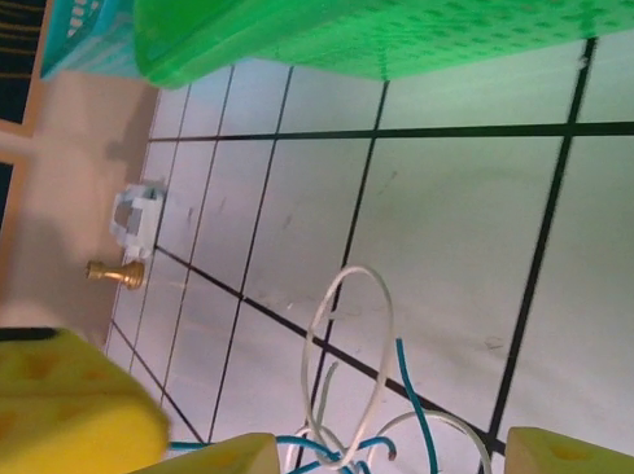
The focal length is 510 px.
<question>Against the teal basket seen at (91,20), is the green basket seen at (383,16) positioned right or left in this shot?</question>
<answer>right</answer>
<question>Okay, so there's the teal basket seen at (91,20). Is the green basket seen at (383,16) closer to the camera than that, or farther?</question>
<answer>closer</answer>
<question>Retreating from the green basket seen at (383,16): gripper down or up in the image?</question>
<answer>down</answer>
